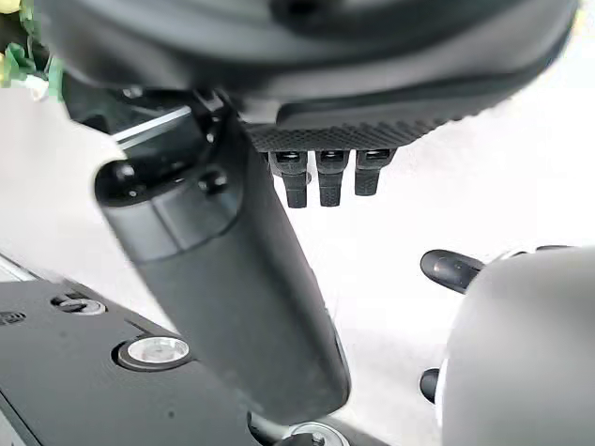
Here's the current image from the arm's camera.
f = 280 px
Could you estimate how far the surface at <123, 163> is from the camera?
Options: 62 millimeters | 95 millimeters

62 millimeters

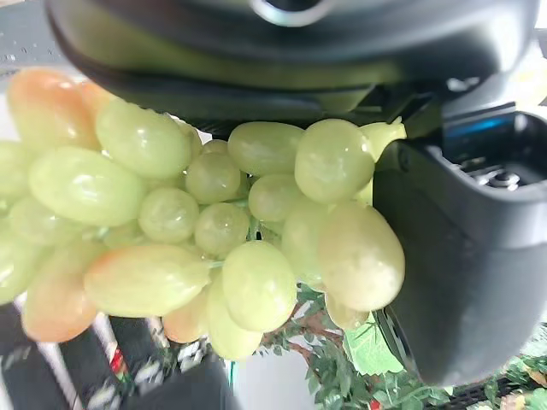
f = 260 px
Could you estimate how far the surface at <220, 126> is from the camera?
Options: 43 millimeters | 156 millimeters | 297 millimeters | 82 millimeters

82 millimeters

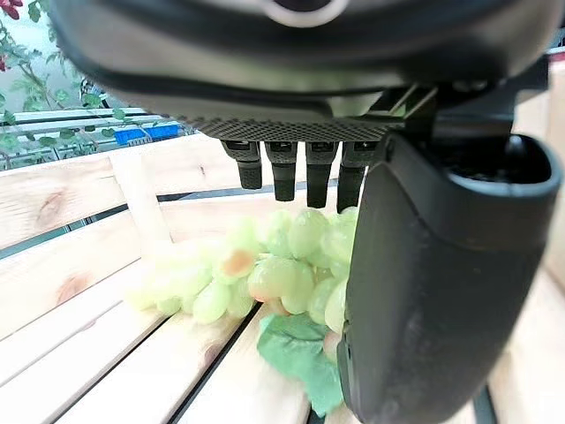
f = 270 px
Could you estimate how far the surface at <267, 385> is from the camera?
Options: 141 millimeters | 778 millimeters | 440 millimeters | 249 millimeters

141 millimeters

